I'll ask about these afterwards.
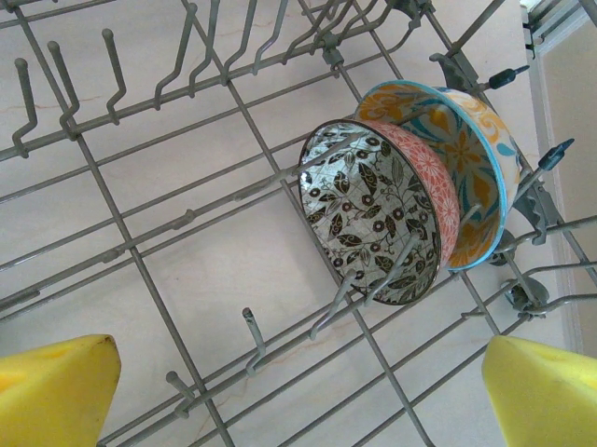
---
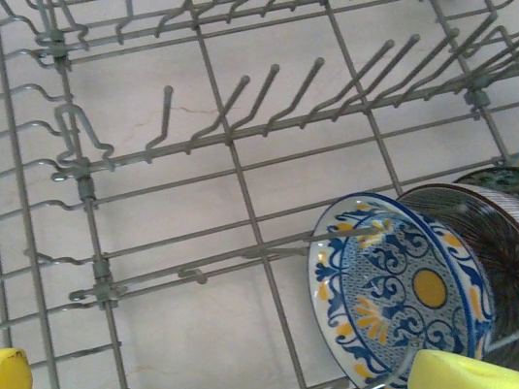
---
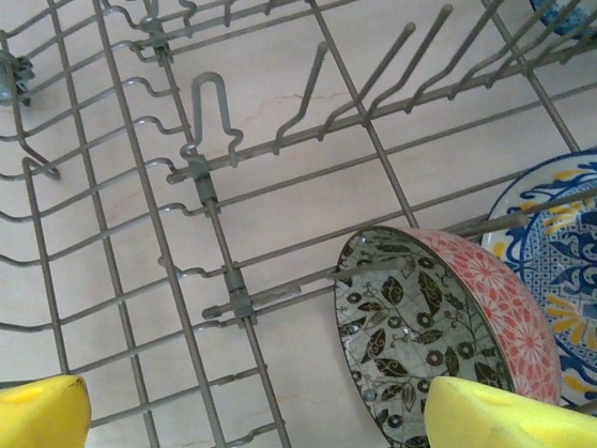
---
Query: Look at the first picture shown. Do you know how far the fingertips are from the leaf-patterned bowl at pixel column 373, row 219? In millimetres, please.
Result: 188mm
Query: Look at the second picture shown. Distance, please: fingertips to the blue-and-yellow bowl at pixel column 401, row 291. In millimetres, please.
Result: 192mm
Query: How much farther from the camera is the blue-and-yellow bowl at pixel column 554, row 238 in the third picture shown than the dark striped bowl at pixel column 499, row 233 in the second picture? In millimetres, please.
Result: 55mm
